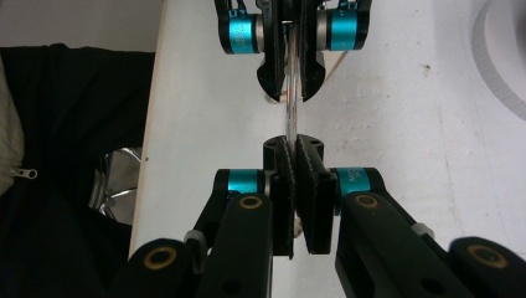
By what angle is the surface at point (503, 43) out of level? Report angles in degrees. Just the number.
1

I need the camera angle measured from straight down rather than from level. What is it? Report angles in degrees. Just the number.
16

